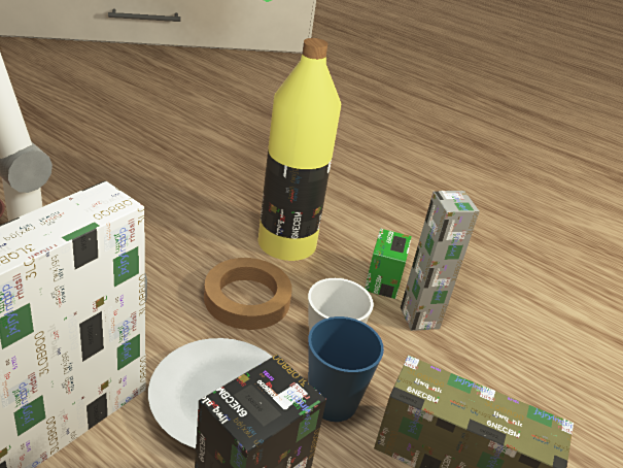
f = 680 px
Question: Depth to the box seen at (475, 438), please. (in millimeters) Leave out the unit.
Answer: 680

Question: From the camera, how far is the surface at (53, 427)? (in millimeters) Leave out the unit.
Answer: 664

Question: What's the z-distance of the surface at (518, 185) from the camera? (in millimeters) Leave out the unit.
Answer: 1253

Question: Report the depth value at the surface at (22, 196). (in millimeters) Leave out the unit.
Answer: 850

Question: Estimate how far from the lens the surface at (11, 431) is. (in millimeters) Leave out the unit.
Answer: 618

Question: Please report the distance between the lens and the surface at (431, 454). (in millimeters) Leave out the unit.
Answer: 716

